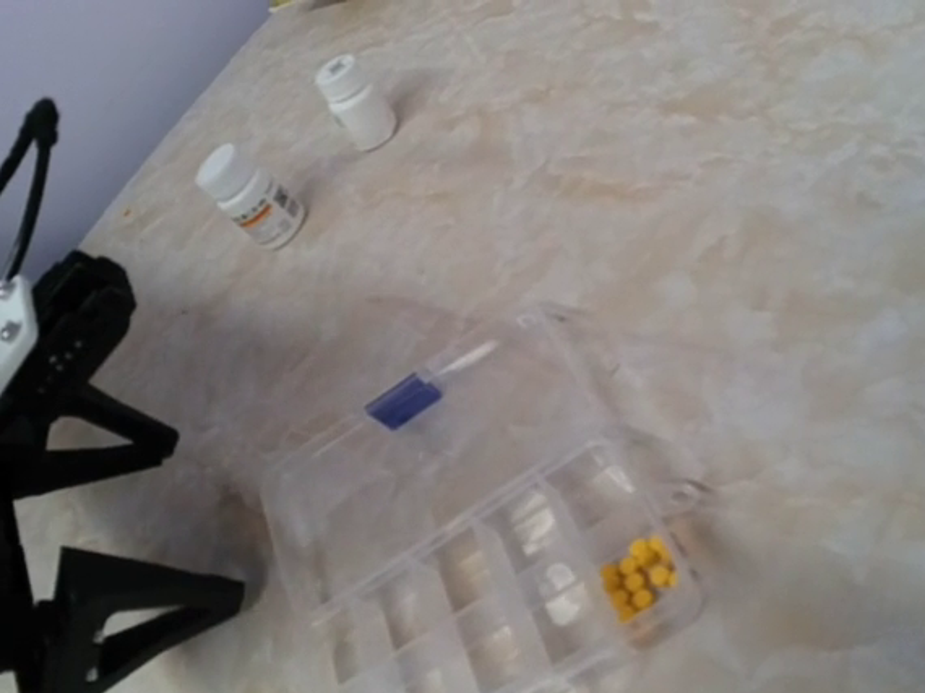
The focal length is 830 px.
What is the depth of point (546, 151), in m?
0.375
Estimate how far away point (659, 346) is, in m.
0.281
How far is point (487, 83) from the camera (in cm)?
43.7
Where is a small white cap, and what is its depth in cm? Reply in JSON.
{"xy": [224, 171], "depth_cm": 41.5}
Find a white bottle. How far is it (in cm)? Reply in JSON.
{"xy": [247, 193], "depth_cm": 42.6}
